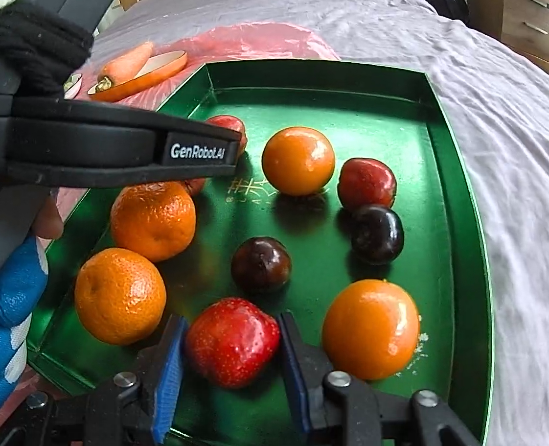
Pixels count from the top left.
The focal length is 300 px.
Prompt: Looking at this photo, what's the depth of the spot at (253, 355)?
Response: 3.7 inches

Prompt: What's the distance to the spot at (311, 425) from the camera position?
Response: 2.4 inches

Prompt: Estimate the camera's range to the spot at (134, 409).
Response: 2.3 inches

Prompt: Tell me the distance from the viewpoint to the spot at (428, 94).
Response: 8.6 inches

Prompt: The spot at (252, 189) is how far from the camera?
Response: 7.4 inches

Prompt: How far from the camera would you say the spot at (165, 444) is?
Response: 3.0 inches

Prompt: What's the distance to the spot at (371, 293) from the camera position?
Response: 4.0 inches

